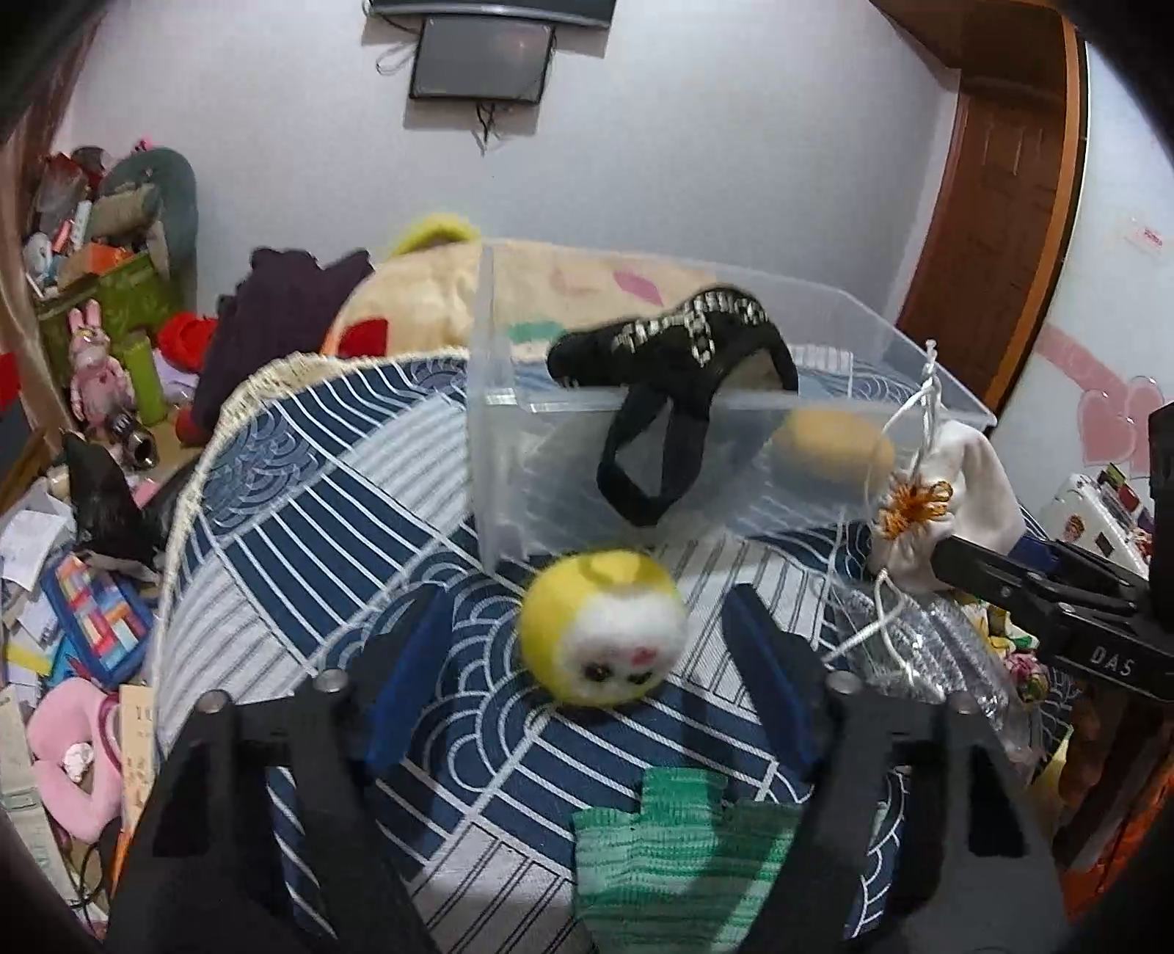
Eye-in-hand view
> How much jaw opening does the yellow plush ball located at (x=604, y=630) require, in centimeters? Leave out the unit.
4.7
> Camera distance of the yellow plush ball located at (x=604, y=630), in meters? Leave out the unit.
0.107
